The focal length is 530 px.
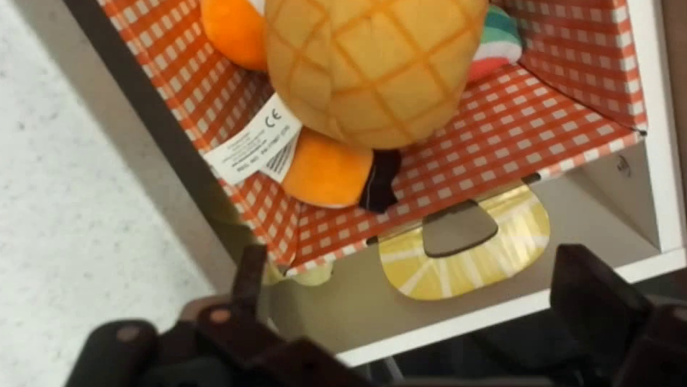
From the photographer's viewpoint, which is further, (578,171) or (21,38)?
(578,171)

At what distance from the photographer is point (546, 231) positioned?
0.248m

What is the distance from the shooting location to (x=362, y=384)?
0.088 meters

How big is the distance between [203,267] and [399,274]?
10.8 cm

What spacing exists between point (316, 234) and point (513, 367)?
4.318ft

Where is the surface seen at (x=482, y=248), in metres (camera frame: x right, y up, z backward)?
(0.064, -0.026, -0.251)

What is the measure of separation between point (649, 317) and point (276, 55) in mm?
139

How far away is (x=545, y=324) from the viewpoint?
1.355 meters

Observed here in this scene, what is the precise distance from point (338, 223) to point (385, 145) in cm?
7.7

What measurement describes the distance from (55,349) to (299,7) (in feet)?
0.512

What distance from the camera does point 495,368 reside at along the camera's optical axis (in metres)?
1.417

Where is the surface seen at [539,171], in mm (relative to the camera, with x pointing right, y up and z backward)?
(87, 10, -244)

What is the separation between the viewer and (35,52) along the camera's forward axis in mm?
139

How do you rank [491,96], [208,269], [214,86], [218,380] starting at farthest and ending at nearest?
[491,96], [214,86], [208,269], [218,380]

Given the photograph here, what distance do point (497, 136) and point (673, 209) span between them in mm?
88

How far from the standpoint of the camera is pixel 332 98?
0.181 meters

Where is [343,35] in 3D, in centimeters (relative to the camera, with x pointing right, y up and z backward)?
(0.0, 5.0, -16.8)

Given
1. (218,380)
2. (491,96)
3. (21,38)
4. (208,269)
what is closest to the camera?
(218,380)

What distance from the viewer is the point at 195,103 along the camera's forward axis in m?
0.219

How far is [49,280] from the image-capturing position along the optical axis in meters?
0.178

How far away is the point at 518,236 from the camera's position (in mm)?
249

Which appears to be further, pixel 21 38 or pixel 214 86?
pixel 214 86

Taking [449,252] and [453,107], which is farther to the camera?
[449,252]
